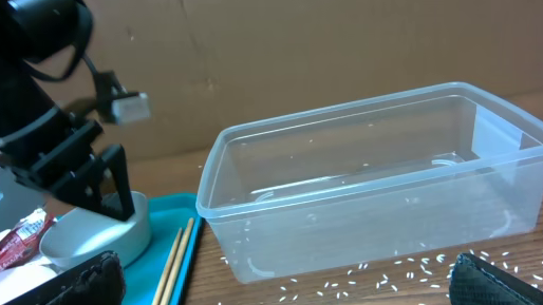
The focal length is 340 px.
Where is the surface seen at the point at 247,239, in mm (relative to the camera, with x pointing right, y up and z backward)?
(-20, -77, -307)

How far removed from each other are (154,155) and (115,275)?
0.616m

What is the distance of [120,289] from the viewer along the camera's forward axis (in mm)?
98

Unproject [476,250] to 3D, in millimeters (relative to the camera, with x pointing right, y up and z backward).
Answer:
(190, -91, -308)

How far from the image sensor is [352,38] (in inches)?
21.81

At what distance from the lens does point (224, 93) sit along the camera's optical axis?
61.2cm

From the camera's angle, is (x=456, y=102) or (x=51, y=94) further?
(x=51, y=94)

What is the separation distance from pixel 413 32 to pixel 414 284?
16.28 inches

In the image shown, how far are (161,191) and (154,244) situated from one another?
14.0cm

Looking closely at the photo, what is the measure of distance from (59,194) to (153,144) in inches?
15.45

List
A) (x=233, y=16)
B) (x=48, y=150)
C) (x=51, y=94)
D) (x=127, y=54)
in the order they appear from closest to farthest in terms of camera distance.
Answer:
(x=48, y=150) < (x=233, y=16) < (x=127, y=54) < (x=51, y=94)

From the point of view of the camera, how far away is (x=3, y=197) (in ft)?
1.746

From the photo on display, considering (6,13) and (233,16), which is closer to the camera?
(6,13)

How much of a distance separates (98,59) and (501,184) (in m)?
0.611

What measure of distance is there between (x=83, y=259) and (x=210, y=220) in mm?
176

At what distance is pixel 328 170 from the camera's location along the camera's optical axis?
0.471 m

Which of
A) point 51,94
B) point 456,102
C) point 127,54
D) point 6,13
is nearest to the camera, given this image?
point 6,13

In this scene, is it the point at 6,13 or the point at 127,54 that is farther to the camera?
the point at 127,54

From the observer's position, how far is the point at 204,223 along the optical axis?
0.448 meters

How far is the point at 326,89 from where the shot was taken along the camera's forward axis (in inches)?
23.55

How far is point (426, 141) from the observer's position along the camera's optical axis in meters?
0.448

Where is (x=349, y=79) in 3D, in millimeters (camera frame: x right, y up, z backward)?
(136, 127, -588)

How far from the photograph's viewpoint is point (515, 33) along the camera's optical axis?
1.754 feet
